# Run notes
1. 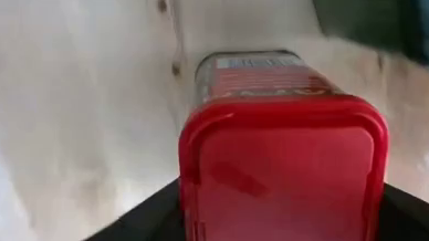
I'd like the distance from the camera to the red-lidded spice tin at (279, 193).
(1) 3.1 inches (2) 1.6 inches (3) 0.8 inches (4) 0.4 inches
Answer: (1)
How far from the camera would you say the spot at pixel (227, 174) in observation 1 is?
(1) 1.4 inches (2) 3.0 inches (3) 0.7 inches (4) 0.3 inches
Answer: (2)
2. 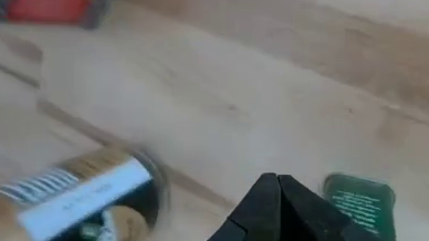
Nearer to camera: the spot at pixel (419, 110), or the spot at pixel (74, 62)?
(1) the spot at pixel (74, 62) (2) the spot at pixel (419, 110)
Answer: (2)
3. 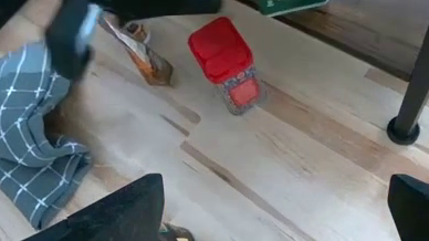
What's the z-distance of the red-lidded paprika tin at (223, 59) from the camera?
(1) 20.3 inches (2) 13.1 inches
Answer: (2)
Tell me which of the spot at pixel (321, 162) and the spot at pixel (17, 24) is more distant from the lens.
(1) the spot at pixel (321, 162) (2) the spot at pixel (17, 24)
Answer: (2)
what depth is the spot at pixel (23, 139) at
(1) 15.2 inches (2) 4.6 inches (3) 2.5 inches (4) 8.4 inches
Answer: (1)
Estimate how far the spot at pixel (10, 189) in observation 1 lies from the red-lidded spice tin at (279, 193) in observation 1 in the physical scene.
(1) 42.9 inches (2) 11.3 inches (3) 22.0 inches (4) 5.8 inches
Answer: (4)
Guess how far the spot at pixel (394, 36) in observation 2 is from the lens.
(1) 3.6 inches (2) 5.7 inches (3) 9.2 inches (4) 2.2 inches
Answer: (2)
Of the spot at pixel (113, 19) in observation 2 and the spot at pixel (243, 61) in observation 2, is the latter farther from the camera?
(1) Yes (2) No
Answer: (2)
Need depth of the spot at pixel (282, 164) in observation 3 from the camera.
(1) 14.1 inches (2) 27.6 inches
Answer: (1)
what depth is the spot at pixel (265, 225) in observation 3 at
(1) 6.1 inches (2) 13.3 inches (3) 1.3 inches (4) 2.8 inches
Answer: (2)
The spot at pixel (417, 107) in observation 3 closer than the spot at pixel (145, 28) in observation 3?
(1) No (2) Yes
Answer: (2)
